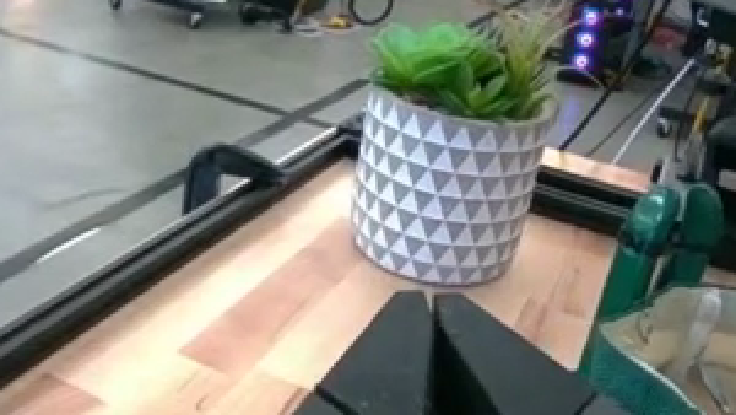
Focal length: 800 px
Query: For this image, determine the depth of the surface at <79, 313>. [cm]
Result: 45.7
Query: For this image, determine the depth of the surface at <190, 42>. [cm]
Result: 390.5
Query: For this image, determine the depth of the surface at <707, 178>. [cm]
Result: 41.8
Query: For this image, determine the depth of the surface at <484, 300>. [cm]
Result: 55.6
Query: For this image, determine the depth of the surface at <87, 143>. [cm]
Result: 273.4
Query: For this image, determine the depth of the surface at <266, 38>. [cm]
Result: 413.1
